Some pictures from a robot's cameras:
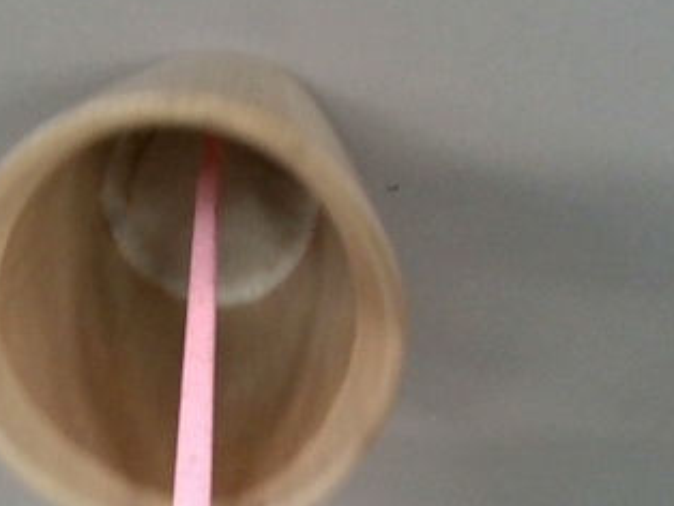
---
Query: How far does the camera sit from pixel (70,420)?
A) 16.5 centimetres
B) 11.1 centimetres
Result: A) 16.5 centimetres
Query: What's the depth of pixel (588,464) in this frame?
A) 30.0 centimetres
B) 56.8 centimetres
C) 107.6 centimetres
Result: A) 30.0 centimetres
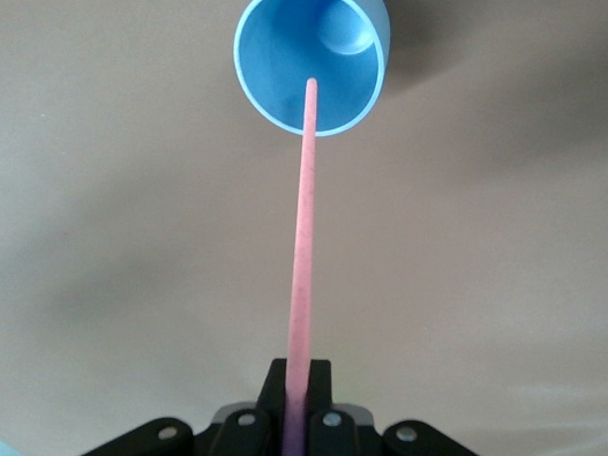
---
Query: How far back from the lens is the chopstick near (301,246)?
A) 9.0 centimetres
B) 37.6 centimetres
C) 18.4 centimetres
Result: C) 18.4 centimetres
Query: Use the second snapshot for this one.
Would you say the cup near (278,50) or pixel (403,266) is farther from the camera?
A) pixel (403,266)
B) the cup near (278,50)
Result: A) pixel (403,266)
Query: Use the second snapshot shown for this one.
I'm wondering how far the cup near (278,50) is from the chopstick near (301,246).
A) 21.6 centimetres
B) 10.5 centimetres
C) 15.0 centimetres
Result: C) 15.0 centimetres
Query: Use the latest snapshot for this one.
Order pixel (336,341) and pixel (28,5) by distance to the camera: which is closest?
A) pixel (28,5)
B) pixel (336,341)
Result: A) pixel (28,5)
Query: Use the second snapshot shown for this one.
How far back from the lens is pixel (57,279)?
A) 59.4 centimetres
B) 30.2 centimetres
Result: A) 59.4 centimetres
